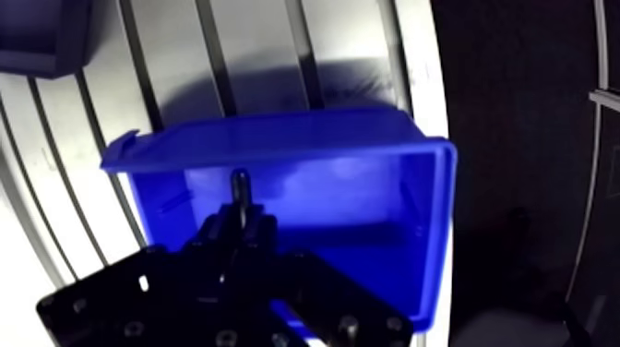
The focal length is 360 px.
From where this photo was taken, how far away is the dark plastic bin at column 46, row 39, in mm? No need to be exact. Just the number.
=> 178
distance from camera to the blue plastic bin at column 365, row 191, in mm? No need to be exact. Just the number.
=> 217
